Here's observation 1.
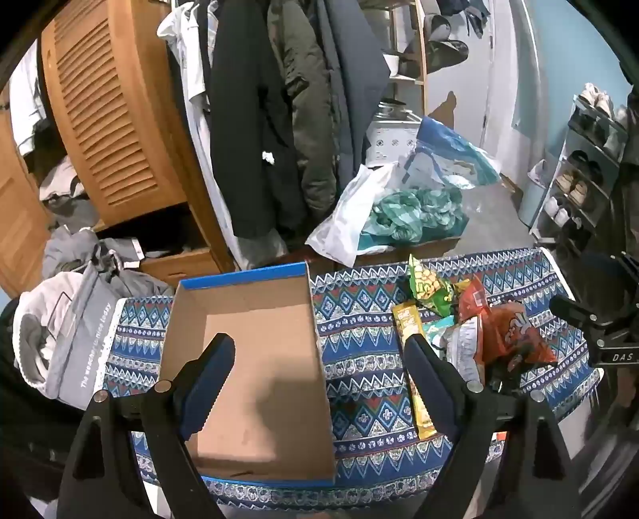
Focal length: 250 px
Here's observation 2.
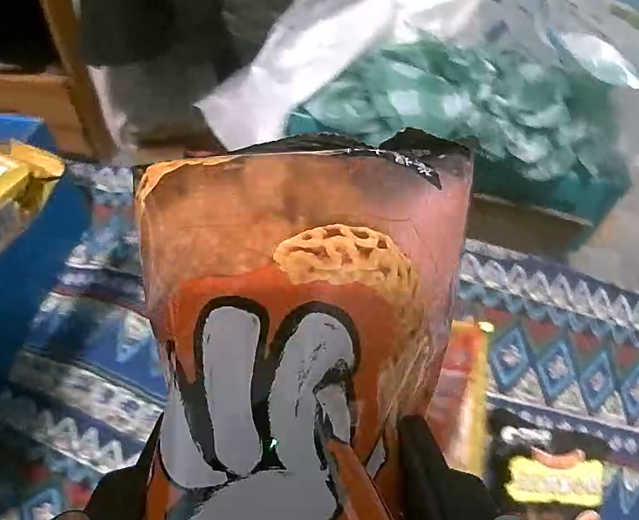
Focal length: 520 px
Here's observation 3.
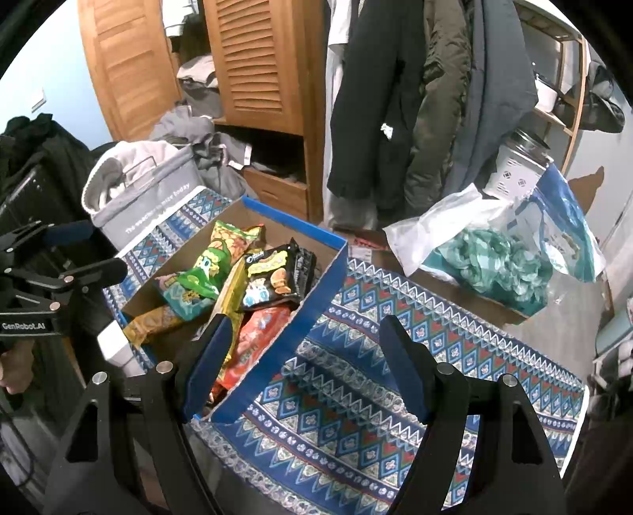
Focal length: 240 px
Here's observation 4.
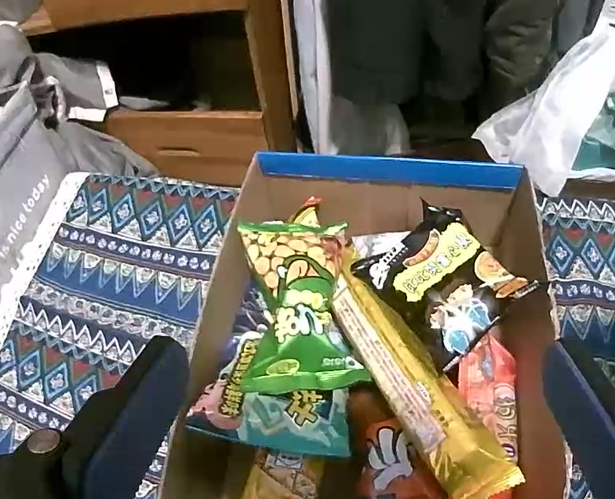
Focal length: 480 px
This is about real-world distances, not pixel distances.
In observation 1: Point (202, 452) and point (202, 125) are 68.9 cm apart.
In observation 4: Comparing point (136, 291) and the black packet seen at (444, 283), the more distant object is point (136, 291).
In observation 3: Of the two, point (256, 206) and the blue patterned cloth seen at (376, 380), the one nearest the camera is the blue patterned cloth seen at (376, 380).
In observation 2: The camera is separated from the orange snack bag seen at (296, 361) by 9.1 cm.
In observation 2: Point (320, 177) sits 11.4 cm from the camera.
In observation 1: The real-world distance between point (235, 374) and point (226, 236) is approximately 47.5 cm.
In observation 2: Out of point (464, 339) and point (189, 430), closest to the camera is point (189, 430).
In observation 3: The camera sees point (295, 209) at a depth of 96.0 cm.
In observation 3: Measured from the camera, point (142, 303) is 32.5 cm away.
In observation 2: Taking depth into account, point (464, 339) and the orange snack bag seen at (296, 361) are 19.8 cm apart.
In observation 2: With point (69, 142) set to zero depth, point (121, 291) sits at -54.5 cm.
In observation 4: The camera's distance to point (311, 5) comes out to 61.2 cm.
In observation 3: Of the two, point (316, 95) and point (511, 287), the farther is point (316, 95).
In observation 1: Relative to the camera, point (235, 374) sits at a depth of 37.1 cm.
